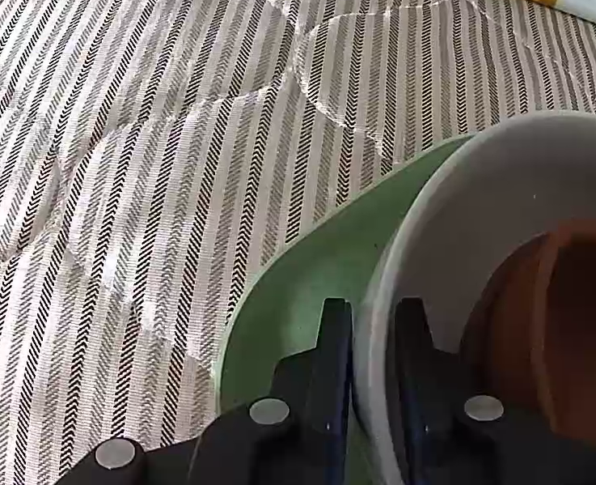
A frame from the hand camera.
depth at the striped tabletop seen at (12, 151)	16.6cm
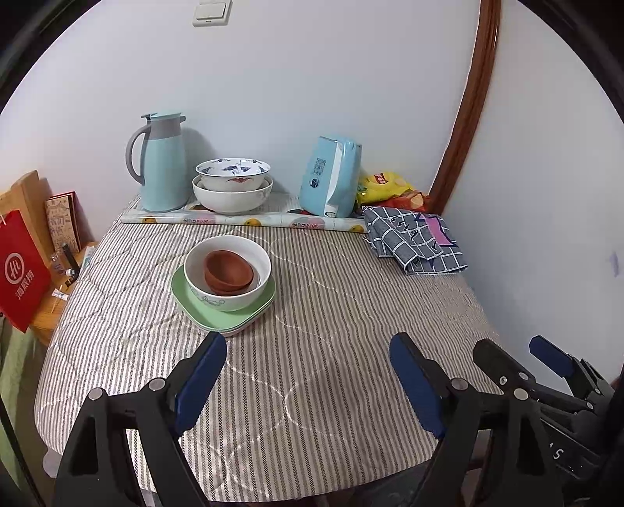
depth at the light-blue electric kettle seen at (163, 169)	43.4cm
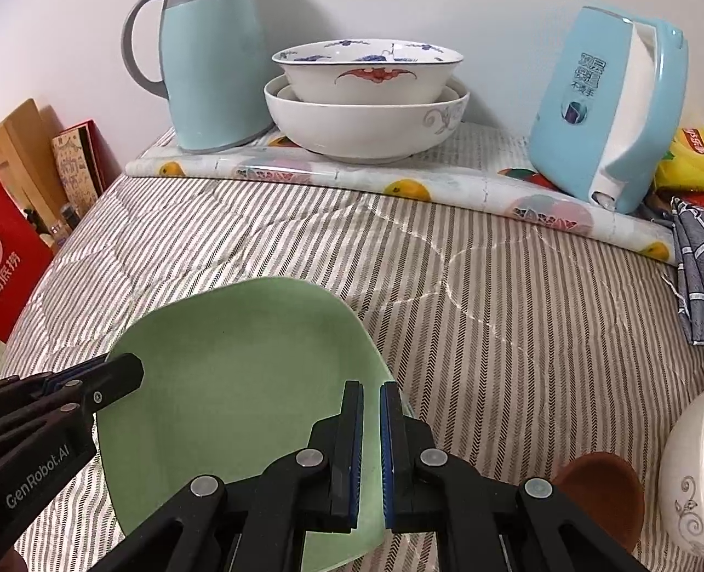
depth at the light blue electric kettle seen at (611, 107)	19.1cm
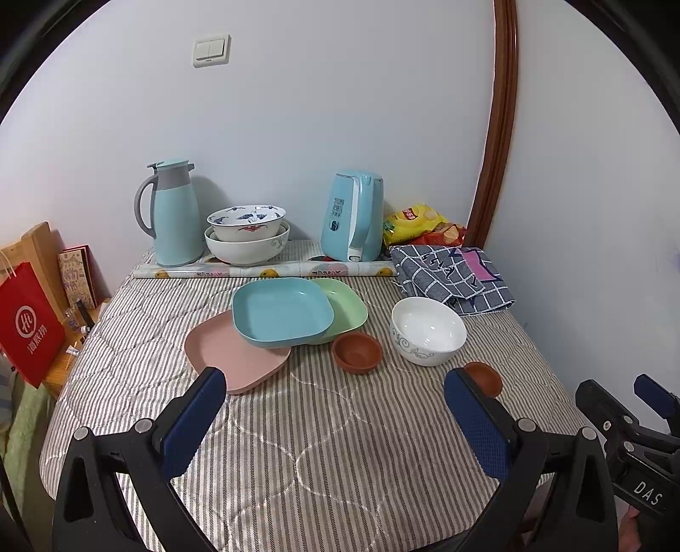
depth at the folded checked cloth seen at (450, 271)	53.8cm
